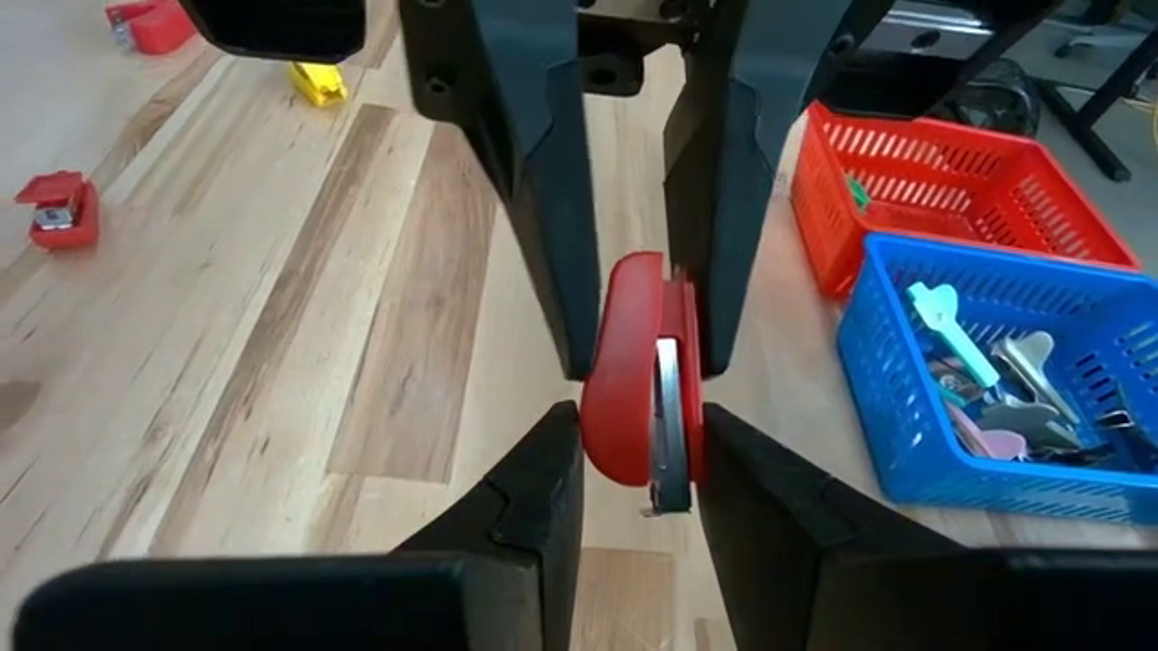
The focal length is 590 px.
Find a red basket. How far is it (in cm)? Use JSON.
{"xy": [941, 181], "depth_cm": 37.0}
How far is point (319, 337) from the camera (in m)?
0.24
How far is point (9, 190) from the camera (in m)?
0.26
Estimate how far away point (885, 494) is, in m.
0.24
